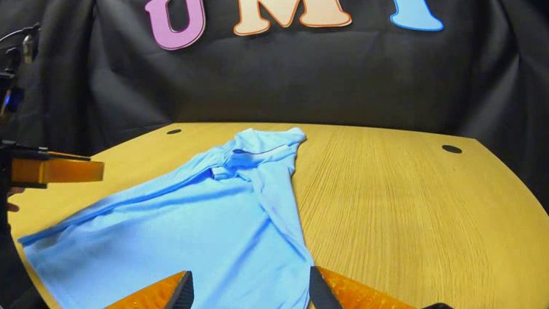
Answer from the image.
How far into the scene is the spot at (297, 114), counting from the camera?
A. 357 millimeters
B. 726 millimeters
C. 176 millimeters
B. 726 millimeters
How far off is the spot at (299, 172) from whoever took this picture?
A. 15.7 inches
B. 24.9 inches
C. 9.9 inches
A. 15.7 inches
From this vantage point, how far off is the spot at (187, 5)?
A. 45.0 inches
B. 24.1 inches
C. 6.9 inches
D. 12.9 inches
B. 24.1 inches
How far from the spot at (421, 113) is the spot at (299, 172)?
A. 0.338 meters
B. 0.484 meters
B. 0.484 meters
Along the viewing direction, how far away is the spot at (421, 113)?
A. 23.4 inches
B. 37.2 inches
A. 23.4 inches
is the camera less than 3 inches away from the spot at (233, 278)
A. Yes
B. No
B. No
